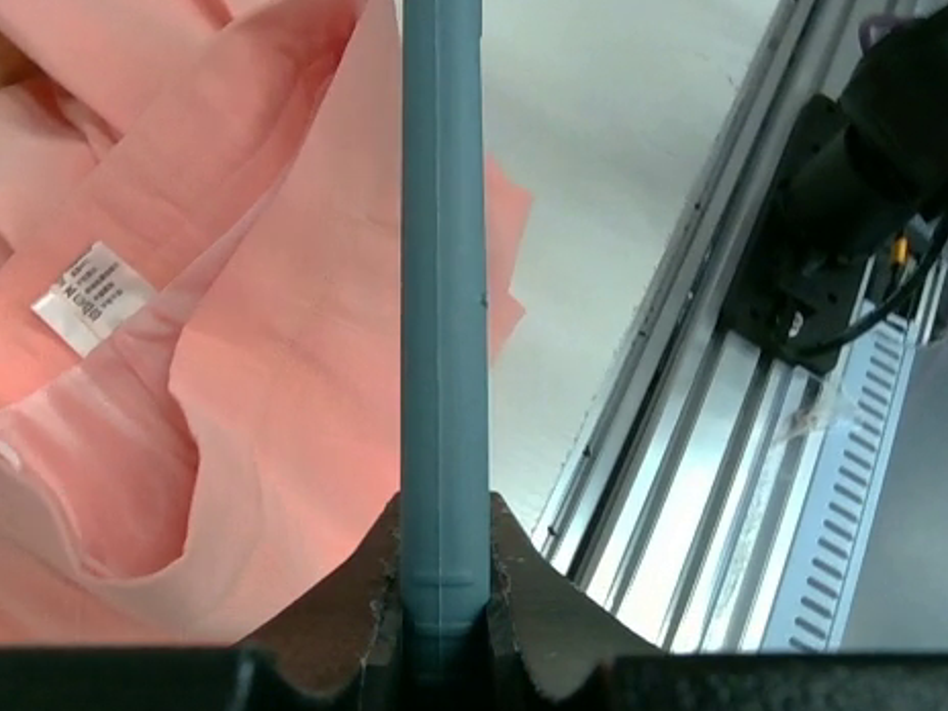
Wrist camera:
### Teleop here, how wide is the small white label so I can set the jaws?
approx. 3.7 cm

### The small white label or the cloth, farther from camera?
the small white label

